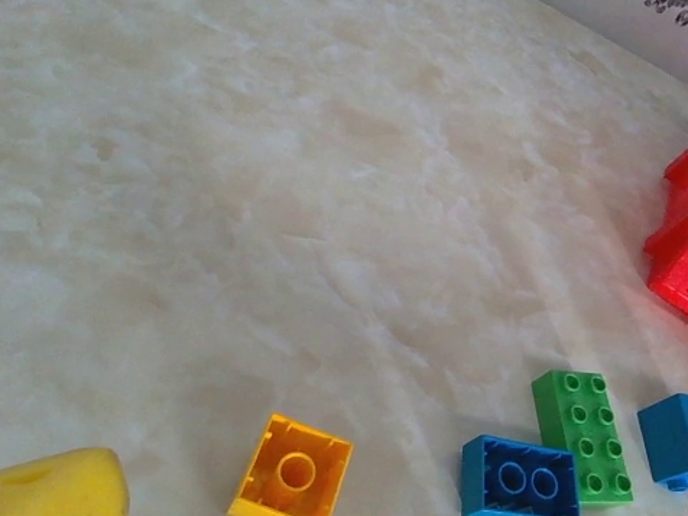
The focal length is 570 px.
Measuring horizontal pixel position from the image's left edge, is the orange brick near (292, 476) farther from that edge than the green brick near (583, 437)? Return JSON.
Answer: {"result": "no"}
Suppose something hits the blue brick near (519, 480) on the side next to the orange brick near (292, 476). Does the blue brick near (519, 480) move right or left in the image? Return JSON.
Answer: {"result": "right"}
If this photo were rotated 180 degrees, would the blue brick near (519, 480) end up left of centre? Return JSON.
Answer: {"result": "yes"}
